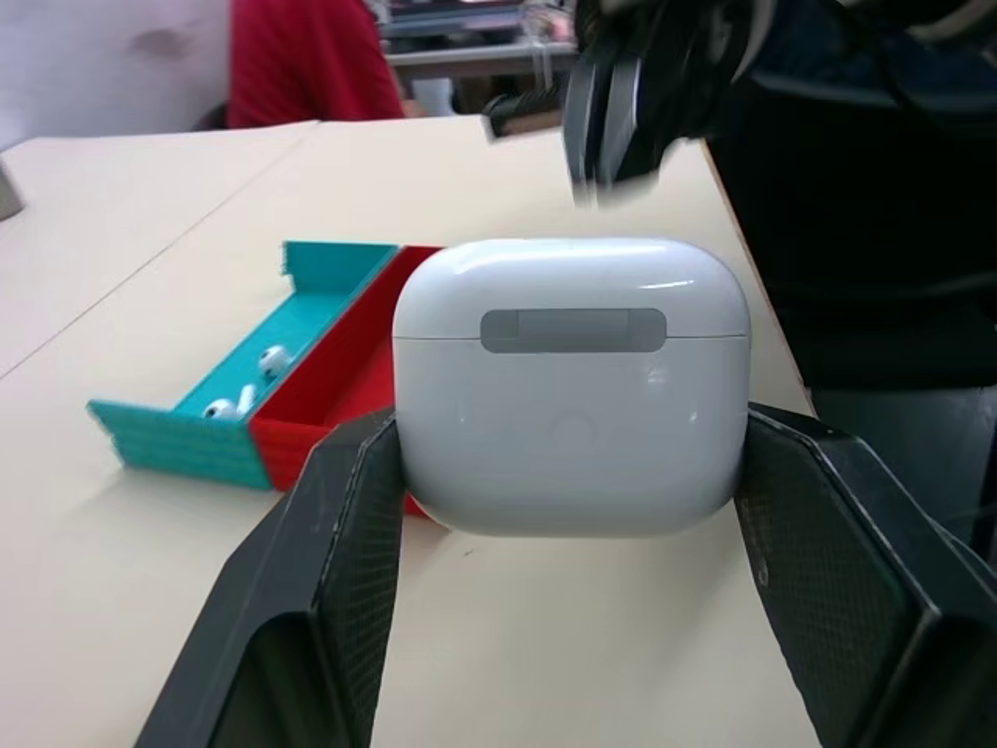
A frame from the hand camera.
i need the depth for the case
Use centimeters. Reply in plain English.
About 8.6 centimetres from the camera.
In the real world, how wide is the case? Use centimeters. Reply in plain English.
That'd be about 5.1 centimetres.
